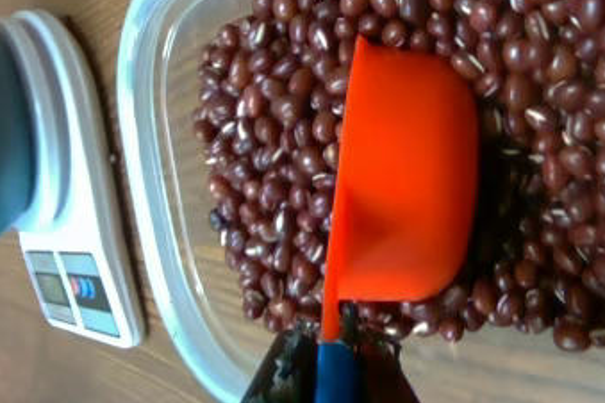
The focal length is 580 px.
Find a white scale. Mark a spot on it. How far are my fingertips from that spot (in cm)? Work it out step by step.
Where the fingertips would meet: at (347, 363), depth ≈ 9.5 cm
White scale: at (70, 227), depth ≈ 35.7 cm
Forward = object depth - fingertip depth = 35.7 - 9.5 = 26.2 cm
Right of the fingertips ≈ -17.2 cm
Down from the fingertips ≈ 1.3 cm
Distance = sqrt(forward^2 + right^2 + down^2) = sqrt(26.2^2 + (-17.2)^2 + 1.3^2) = 31.4 cm
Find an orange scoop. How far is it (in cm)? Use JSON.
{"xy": [411, 129], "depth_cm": 12.0}
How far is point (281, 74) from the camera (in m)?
0.149
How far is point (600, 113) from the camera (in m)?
0.111
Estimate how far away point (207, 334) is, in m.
0.159
